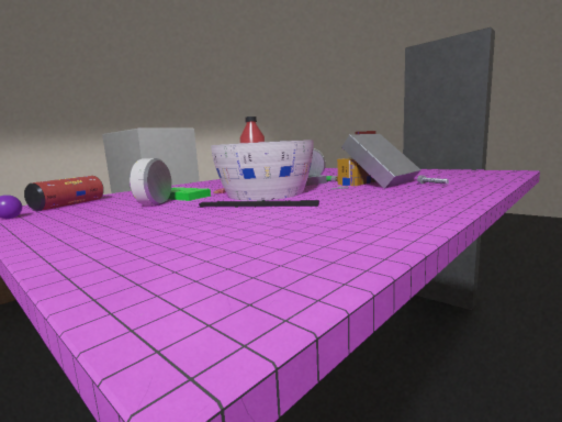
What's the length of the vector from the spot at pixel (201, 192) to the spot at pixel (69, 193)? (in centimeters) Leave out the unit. 25
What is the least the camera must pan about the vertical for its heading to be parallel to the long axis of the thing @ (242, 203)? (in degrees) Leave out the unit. 77
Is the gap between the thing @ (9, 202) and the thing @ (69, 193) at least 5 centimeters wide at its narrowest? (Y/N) N
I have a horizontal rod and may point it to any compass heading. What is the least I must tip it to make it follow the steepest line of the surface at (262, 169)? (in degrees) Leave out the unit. 77
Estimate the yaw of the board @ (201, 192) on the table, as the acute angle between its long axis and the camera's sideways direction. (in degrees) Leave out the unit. 34
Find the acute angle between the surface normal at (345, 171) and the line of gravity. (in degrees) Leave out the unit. 90
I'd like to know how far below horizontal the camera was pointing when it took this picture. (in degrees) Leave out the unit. 11
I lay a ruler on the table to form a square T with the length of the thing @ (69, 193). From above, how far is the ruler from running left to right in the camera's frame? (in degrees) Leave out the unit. 21
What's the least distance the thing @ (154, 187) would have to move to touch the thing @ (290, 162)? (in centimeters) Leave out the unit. 9
